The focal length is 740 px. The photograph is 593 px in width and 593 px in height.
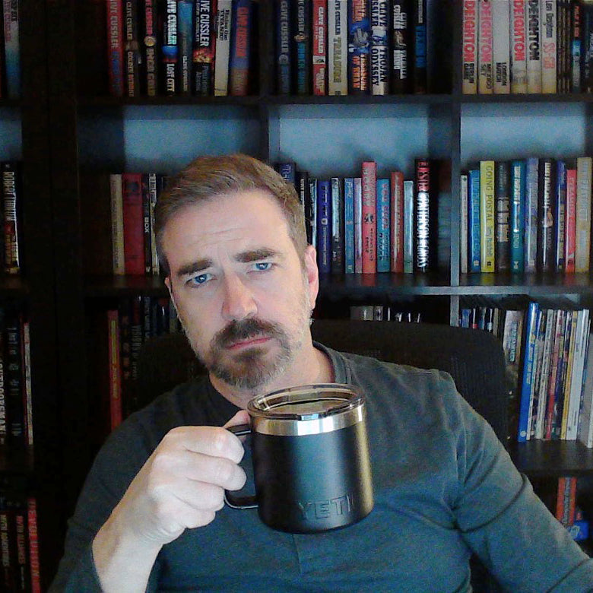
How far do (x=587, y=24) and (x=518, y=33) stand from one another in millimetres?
163

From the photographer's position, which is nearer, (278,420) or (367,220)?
(278,420)

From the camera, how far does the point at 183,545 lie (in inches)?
42.2

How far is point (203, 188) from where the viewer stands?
115 cm

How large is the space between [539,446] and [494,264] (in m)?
0.47

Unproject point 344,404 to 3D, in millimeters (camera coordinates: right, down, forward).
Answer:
(45, 102, 705)

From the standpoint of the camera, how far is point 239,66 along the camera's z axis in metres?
1.81

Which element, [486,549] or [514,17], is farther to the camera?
[514,17]

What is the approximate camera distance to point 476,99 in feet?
5.62

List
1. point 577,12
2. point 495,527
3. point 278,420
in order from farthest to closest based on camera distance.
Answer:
1. point 577,12
2. point 495,527
3. point 278,420

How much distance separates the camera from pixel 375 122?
2061 millimetres

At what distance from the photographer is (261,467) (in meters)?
0.71

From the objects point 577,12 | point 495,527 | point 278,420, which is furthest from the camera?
point 577,12

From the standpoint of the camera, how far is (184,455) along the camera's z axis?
78 centimetres

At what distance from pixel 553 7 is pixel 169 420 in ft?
4.49

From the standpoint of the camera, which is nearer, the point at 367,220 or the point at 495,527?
the point at 495,527

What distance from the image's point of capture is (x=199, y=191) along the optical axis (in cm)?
115

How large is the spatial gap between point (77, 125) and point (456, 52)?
0.88m

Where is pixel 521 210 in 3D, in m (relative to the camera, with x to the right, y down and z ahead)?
(0.56, -0.21, 1.86)

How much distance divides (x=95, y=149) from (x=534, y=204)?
3.58 ft

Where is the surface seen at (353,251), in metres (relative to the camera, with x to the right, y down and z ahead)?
(0.15, -0.11, 1.88)

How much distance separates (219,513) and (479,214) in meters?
1.10

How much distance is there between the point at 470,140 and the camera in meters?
2.06
